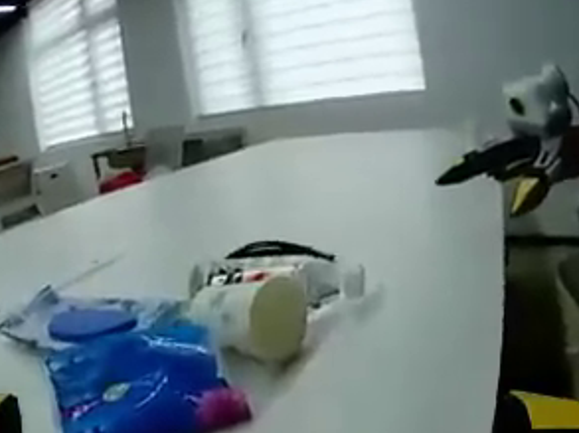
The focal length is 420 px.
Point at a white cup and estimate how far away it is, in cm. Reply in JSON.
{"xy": [253, 319], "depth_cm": 30.8}
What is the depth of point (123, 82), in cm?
347.3
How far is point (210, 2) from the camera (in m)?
2.806
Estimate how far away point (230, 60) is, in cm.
285.4
